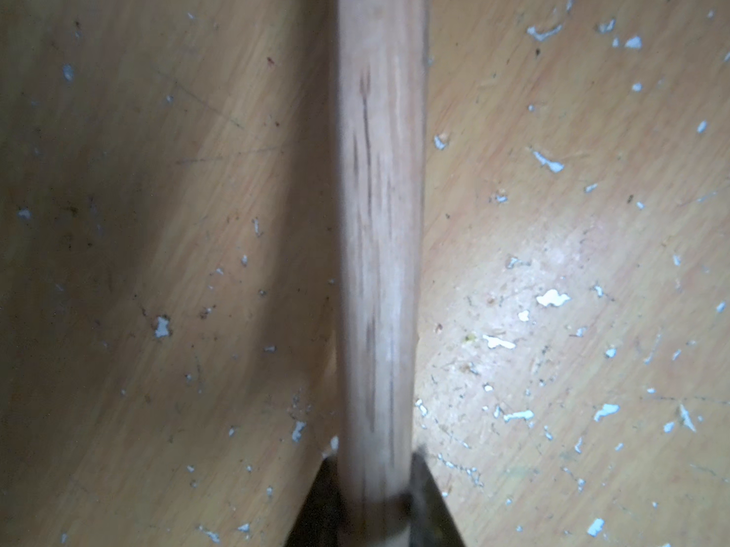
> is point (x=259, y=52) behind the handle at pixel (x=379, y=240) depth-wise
Yes.
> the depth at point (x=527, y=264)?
12.1 cm.
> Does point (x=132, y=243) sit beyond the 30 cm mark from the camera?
No.
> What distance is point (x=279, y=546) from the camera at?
About 13.5 cm from the camera.
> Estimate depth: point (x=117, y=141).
11.0 cm or so.
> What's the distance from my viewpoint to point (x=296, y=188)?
Close to 11.4 cm.
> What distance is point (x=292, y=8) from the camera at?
Approximately 10.6 cm.
